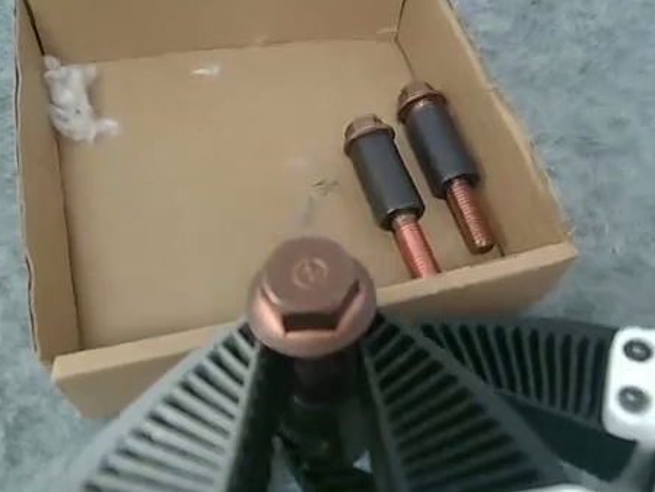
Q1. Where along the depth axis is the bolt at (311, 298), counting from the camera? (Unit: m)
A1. It's 0.101 metres away.

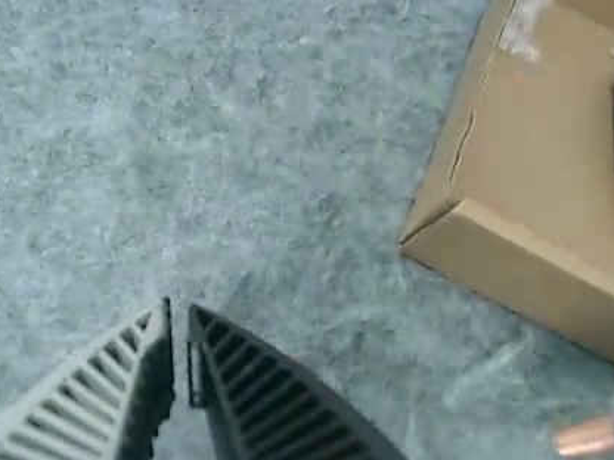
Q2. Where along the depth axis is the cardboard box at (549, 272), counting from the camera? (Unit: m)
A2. It's 0.203 metres away.

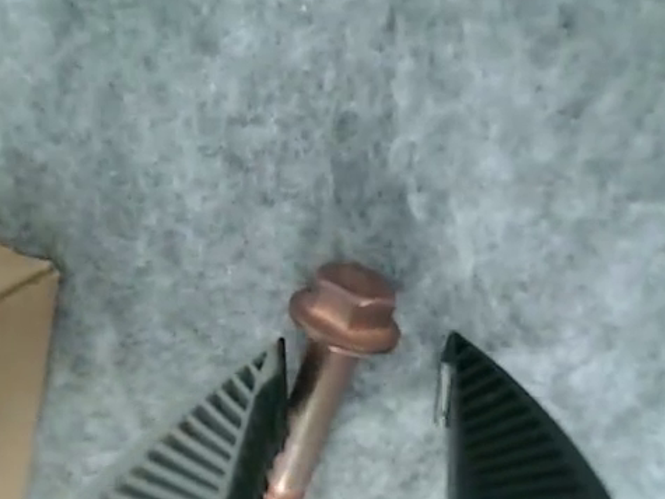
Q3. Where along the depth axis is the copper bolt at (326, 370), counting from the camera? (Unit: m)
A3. It's 0.115 metres away.

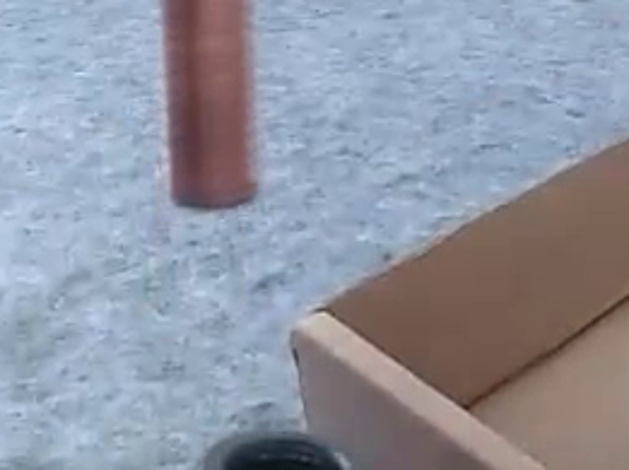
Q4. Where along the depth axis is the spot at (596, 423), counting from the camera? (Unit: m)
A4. It's 0.195 metres away.

